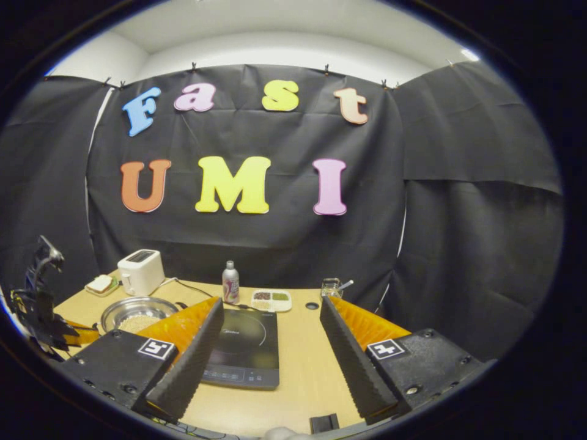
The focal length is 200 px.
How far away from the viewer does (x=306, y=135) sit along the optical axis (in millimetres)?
958

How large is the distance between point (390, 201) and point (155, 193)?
1.27 meters

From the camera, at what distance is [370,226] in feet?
3.37

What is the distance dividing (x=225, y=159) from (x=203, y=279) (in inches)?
29.09

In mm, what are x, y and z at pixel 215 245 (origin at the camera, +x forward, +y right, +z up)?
(937, -394, -150)

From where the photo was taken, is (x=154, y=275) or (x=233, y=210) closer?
(x=154, y=275)

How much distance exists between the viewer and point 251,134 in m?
0.94

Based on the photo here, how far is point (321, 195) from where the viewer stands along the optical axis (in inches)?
38.73

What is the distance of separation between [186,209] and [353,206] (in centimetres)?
86.4

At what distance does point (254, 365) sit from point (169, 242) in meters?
0.80

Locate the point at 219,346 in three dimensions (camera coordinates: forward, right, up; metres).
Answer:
(0.416, -0.194, -0.403)

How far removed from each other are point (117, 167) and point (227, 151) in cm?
71.9

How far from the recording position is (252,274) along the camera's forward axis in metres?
0.99

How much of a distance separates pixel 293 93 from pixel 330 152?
0.47 meters

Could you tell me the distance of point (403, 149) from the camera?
962mm

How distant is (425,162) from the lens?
0.81 m

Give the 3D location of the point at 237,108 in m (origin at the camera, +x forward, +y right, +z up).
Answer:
(0.904, -0.290, 0.713)

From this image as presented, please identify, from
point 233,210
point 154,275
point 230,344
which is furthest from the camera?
point 233,210

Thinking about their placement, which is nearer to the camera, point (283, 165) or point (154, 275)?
point (154, 275)

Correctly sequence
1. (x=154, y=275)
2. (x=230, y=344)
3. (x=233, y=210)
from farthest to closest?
(x=233, y=210) > (x=154, y=275) > (x=230, y=344)

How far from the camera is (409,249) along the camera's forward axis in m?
0.94

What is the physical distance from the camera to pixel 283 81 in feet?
3.02
